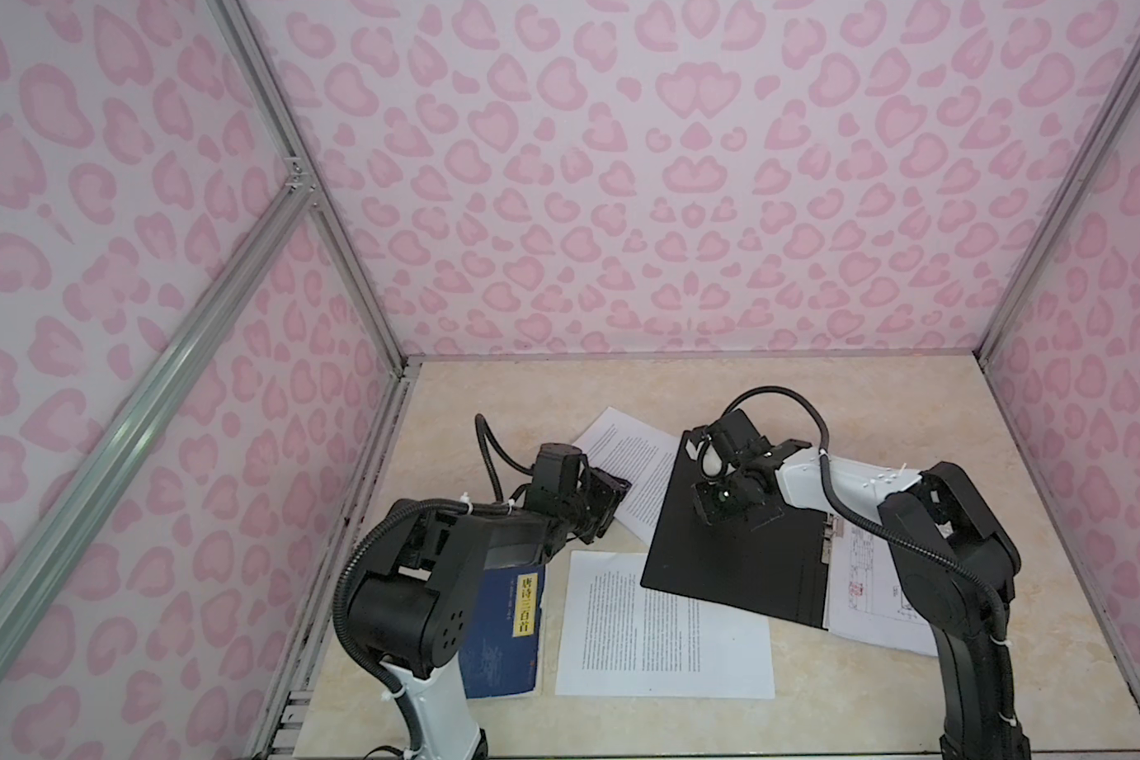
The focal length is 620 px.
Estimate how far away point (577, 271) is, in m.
1.12
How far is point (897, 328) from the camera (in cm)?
122.5
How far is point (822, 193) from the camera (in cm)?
101.0
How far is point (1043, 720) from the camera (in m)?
0.80
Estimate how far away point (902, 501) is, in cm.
55.9
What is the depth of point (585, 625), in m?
0.89
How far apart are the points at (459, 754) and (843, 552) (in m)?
0.60
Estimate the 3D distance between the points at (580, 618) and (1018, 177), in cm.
96.6
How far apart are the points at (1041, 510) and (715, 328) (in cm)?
65.1
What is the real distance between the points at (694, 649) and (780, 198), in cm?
71.7
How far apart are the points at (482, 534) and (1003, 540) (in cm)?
47.0
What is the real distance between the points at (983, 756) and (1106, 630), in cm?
45.3
